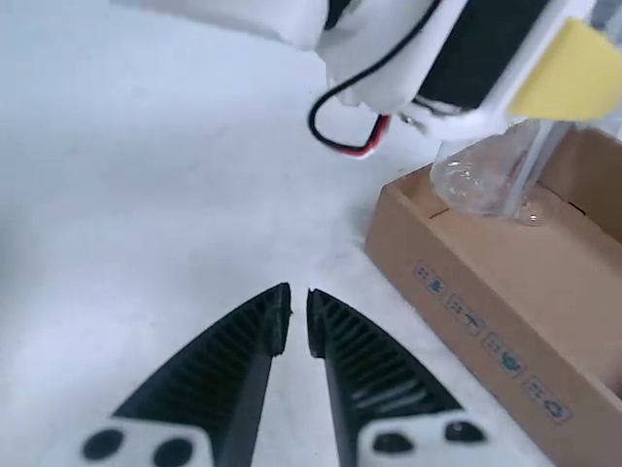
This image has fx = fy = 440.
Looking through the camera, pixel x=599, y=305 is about 9.9 inches away.
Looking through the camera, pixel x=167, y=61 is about 14.3 inches away.
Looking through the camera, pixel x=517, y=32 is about 3.6 inches away.
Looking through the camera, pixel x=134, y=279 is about 8.9 inches away.
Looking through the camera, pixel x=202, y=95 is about 13.3 inches away.
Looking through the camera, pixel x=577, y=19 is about 3.6 inches away.
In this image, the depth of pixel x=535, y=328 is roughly 6.6 inches.
